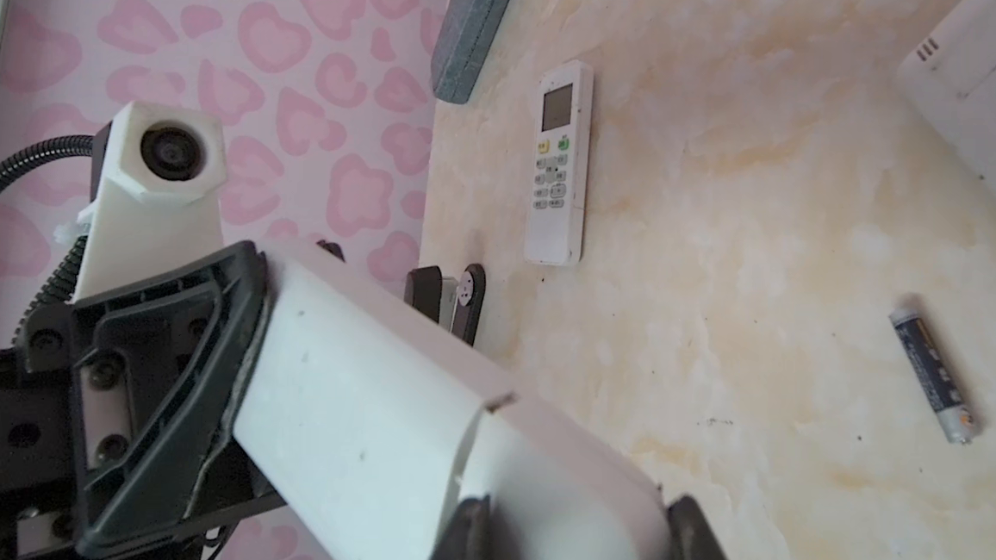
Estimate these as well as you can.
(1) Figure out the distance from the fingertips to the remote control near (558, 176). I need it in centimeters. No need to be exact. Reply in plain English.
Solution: Right now, the remote control near (558, 176) is 30 centimeters from the gripper tips.
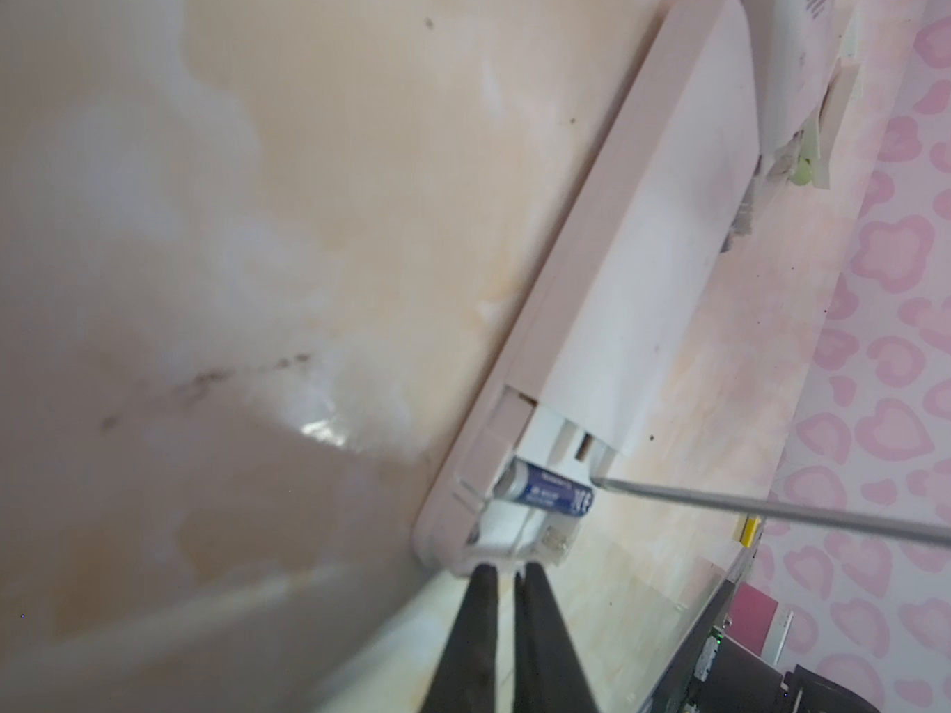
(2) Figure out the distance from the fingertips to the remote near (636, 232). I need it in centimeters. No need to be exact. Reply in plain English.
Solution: Right now, the remote near (636, 232) is 7 centimeters from the gripper tips.
